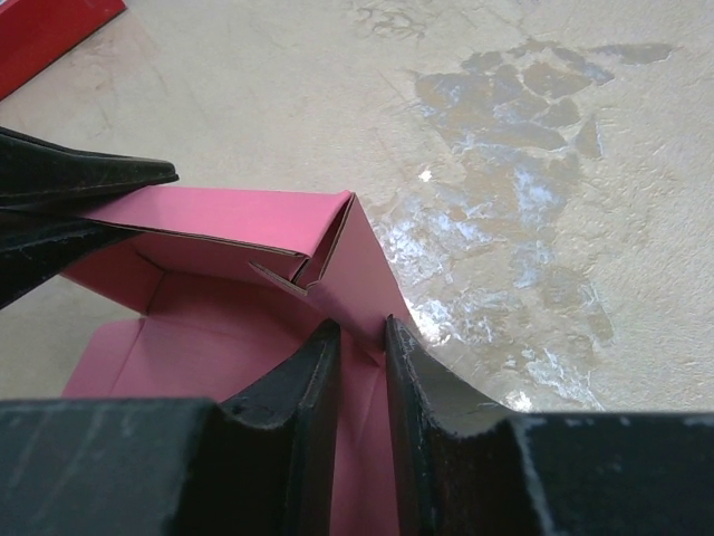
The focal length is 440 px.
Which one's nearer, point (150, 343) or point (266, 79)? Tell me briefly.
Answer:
Looks like point (150, 343).
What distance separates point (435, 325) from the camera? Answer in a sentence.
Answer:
Point (435, 325) sits about 0.169 meters away.
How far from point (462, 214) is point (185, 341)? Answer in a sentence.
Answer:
I'd say 0.129 meters.
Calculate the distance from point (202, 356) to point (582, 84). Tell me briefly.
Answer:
About 0.207 meters.
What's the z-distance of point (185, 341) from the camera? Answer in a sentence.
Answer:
I'd estimate 0.185 meters.
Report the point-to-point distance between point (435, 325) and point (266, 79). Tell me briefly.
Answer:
Just about 0.183 meters.
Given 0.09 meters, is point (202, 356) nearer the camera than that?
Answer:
No.
